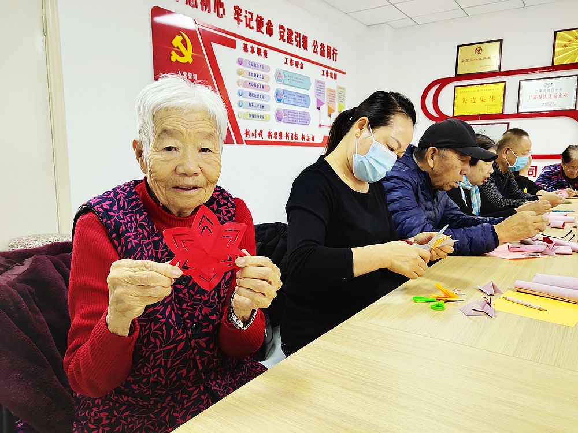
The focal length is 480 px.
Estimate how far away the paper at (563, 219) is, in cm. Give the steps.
Edges: (548, 218), (575, 220)
True size ≈ 13.8 cm
Apparent size = √((575 − 548)² + (220 − 218)²) = 27 px
Distance from the camera = focal length × true size / apparent size = 480 × 13.8 / 27 = 245.3 cm
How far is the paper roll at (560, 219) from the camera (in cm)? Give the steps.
Edges: (548, 218), (575, 220)
True size ≈ 13.8 cm
Apparent size = √((575 − 548)² + (220 − 218)²) = 27 px
Distance from the camera = focal length × true size / apparent size = 480 × 13.8 / 27 = 245.3 cm
